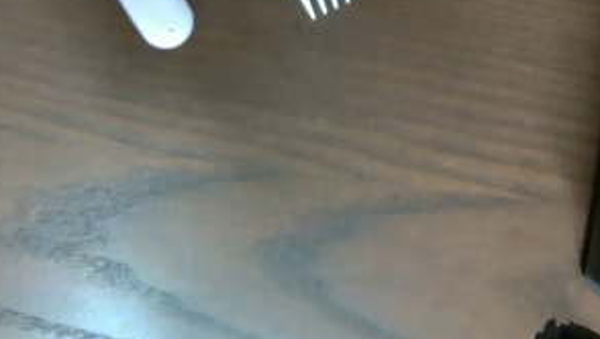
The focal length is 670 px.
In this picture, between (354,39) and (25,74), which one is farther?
(354,39)

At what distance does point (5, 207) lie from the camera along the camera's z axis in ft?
0.836

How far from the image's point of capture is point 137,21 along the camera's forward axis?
0.253 metres

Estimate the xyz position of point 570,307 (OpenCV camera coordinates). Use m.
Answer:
(0.113, 0.058, 0.299)

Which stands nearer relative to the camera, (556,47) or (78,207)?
(78,207)

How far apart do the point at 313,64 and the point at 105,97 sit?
85 millimetres

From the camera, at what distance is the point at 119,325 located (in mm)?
267

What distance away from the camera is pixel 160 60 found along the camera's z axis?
0.260 m

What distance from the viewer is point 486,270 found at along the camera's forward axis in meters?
0.291

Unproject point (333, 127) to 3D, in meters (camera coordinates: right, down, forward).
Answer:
(0.013, -0.017, 0.275)

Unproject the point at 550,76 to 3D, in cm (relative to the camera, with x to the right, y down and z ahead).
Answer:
(10.3, -3.9, 28.8)

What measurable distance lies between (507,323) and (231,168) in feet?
0.439

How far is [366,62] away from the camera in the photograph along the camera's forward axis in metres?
0.274

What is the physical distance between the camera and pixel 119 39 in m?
0.256

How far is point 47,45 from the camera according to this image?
25.2 centimetres

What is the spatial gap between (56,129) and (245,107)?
0.077 meters

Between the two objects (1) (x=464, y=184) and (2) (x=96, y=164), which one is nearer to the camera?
(2) (x=96, y=164)

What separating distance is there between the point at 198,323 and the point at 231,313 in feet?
0.046

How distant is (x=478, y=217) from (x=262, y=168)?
0.305 feet

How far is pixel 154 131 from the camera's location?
262 mm

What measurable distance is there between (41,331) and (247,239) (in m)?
0.092
